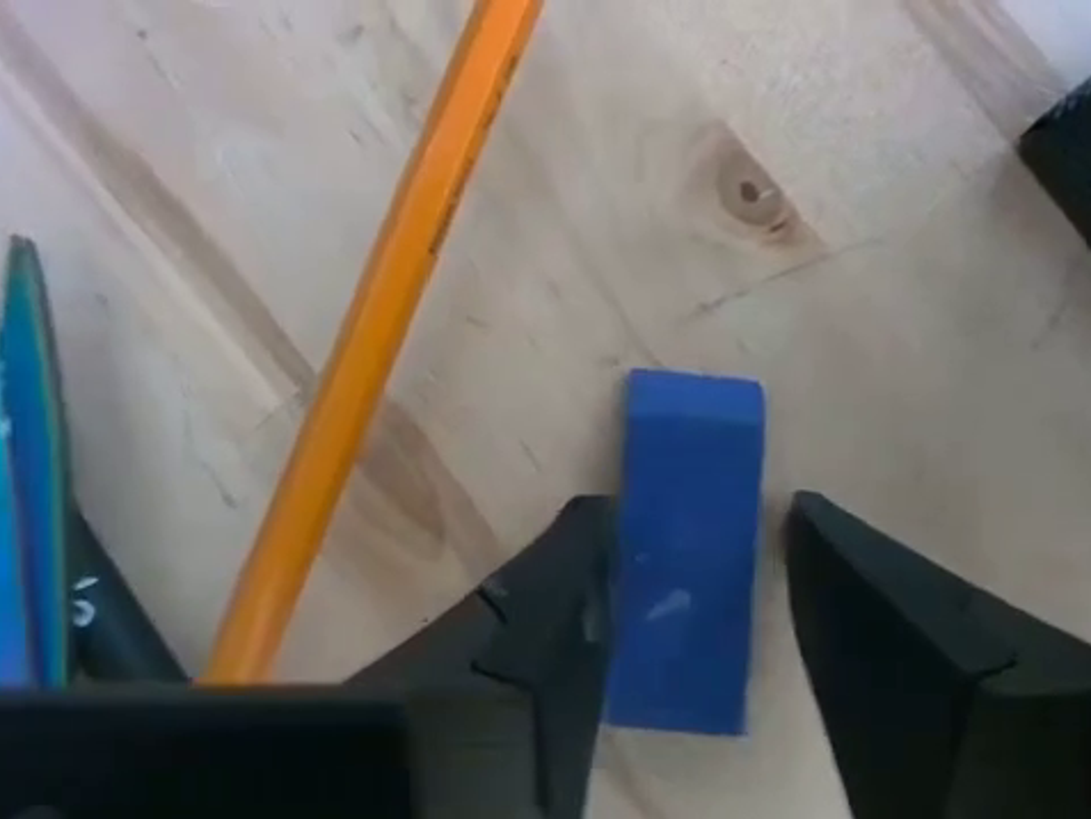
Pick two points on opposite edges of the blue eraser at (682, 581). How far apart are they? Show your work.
Physical size ≈ 5.0 cm
Endpoints: (672, 731), (697, 375)
Apparent size = √((697 - 672)² + (731 - 375)²) = 357 px
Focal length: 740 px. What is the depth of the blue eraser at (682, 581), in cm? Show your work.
Distance from the camera = focal length × physical size / apparent size = 740 × 5.0 / 357 = 10.4 cm
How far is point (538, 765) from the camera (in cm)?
6.0
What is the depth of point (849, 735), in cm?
8.3
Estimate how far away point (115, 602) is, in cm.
10.4
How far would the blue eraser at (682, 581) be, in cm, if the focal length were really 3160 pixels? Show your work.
Distance from the camera = focal length × physical size / apparent size = 3160 × 5.0 / 357 = 44.3 cm
